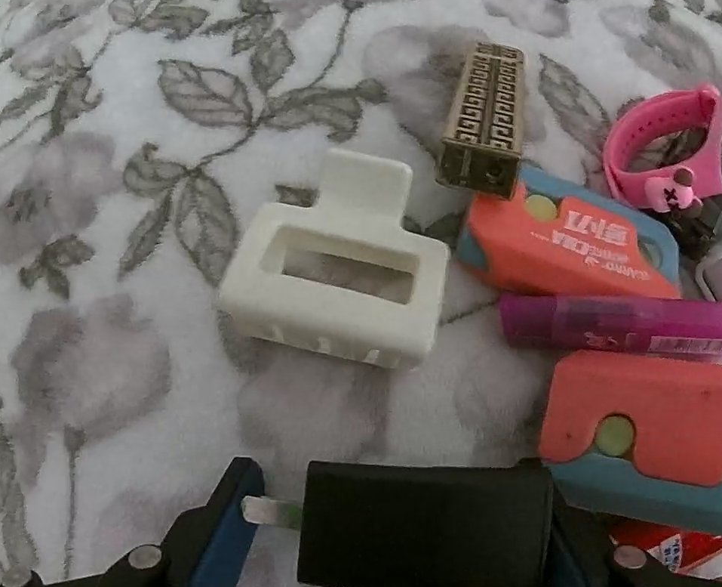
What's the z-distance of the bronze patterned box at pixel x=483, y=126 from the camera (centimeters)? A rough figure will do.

Around 11 centimeters

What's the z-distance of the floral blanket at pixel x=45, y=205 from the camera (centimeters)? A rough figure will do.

Around 15 centimeters

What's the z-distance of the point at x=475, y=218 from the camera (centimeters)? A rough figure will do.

Around 12 centimeters

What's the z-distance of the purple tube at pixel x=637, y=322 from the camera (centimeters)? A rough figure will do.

Around 11 centimeters

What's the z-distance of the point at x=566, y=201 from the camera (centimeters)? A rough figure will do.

Around 13 centimeters

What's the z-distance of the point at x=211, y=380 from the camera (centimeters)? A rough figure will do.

Around 13 centimeters

